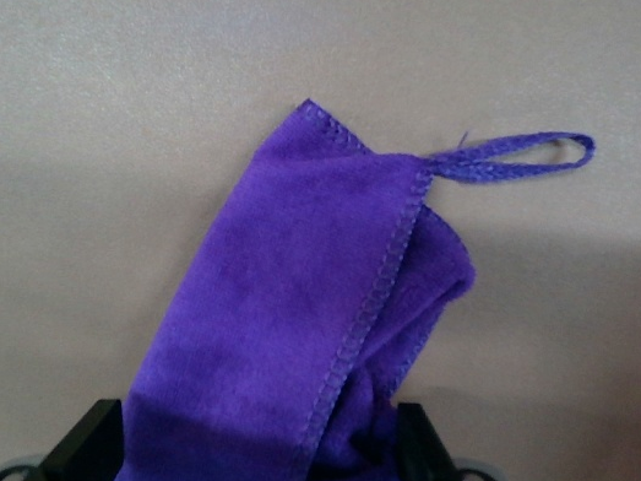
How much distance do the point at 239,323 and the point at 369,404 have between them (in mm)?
47

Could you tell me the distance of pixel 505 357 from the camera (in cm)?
16.8

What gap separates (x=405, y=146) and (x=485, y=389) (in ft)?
0.29

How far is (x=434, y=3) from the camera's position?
14.9cm

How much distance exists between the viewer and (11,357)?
169 mm

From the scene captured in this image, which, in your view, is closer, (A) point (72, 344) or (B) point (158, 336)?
(B) point (158, 336)

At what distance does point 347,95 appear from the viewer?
0.15 metres

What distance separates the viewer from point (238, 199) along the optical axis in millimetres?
151

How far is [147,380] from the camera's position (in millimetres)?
145

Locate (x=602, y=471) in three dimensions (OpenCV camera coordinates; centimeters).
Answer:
(10.2, 8.3, 17.5)

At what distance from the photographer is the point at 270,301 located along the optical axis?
145 millimetres

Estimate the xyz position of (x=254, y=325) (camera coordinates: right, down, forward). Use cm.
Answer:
(-2.0, 2.6, 14.4)

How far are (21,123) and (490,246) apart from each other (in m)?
0.17

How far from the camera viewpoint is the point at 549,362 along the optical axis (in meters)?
0.17

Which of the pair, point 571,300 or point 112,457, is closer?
point 112,457

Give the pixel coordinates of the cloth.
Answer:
(305,349)

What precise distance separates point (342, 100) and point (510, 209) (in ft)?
0.22
